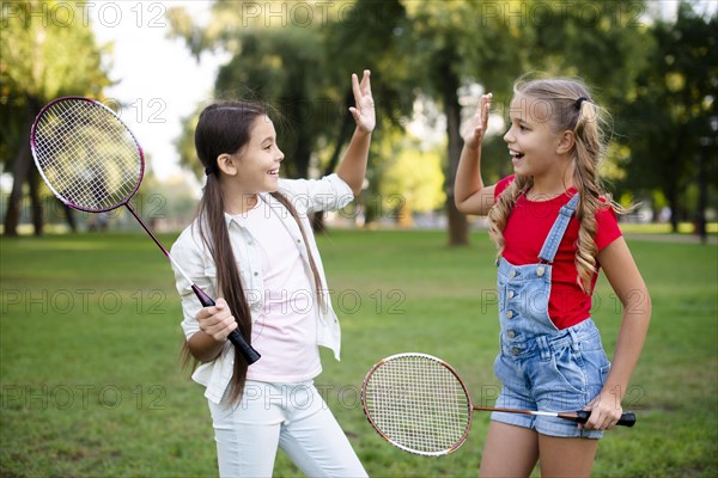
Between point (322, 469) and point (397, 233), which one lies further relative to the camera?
point (397, 233)

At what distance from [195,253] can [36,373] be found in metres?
5.27

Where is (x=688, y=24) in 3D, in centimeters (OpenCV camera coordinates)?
(1575, -1026, 3488)

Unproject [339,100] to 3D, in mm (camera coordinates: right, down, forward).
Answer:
(-947, -6628, 35000)

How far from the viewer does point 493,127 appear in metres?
29.9

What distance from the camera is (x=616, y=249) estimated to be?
2590 millimetres

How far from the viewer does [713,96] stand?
121 feet

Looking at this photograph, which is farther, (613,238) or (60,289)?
(60,289)

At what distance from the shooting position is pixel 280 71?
32.1 m

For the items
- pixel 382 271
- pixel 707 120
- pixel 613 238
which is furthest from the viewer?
pixel 707 120

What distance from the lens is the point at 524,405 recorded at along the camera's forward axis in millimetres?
2734

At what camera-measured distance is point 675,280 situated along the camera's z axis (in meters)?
14.8

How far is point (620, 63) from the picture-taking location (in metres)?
23.5

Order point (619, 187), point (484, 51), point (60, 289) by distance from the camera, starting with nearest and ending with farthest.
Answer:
1. point (60, 289)
2. point (484, 51)
3. point (619, 187)

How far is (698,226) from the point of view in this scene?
33469 mm

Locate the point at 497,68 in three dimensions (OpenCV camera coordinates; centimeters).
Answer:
(434, -536, 2292)

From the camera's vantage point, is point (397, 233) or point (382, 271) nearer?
point (382, 271)

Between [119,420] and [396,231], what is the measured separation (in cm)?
4576

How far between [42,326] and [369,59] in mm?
18763

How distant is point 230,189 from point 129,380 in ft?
15.0

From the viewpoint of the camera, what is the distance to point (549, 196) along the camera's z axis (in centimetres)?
277

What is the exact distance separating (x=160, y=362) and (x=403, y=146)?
172 ft

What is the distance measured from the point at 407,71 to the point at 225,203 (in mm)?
24902
